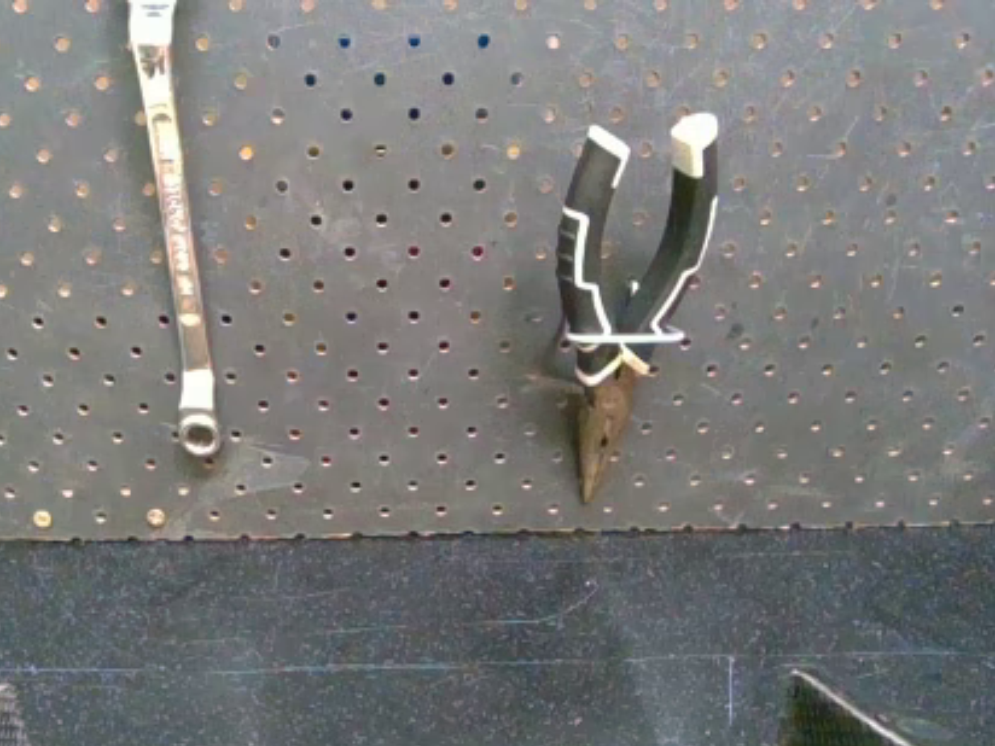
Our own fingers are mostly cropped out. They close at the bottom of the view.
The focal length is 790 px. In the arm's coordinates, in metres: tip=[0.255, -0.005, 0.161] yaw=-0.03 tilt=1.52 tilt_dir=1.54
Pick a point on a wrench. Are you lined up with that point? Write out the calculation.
Wrench: pixel (182, 242)
Going straight down, the gripper lands: below the picture
Error right in the picture ≈ -0.094 m
Error up in the picture ≈ 0.230 m
Picture right, in the arm's axes = (cos(yaw), sin(yaw)) = (cos(-0.03), sin(-0.03)) = (1.000, -0.030)
Picture up, in the arm's axes = (-sin(yaw), cos(yaw)) = (0.030, 1.000)
Move = error right * picture right + error up * picture up = -0.094 * (1.000, -0.030) + 0.230 * (0.030, 1.000) = (-0.087, 0.233) m
New position = tip + move = (0.255, -0.005) + (-0.087, 0.233) = (0.168, 0.228) m
Distance to move = sqrt((-0.087)^2 + 0.233^2) = 0.249 m
Lined up (within 0.02 m)? 0.249 >= 0.02, so no
